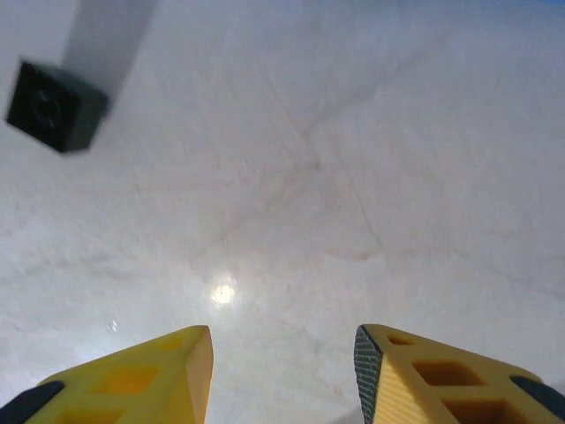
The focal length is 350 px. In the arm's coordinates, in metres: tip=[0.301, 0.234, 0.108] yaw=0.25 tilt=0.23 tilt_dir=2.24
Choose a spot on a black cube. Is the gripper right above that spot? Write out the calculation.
Black cube: at (56, 108)
Going straight down, the gripper lands at: (299, 235)
Error right in the image: about -0.109 m
Error up in the image: about 0.065 m
Image right, in the arm's axes = (cos(yaw), sin(yaw)) = (cos(0.25), sin(0.25)) = (0.969, 0.247)
Image up, in the arm's axes = (-sin(yaw), cos(yaw)) = (-0.247, 0.969)
Move = error right * image right + error up * image up = -0.109 * (0.969, 0.247) + 0.065 * (-0.247, 0.969) = (-0.122, 0.036) m
New position = tip + move = (0.301, 0.234) + (-0.122, 0.036) = (0.179, 0.270) m
Length of the move = sqrt((-0.122)^2 + 0.036^2) = 0.127 m
Lined up (within 0.02 m)? 0.127 >= 0.02, so no
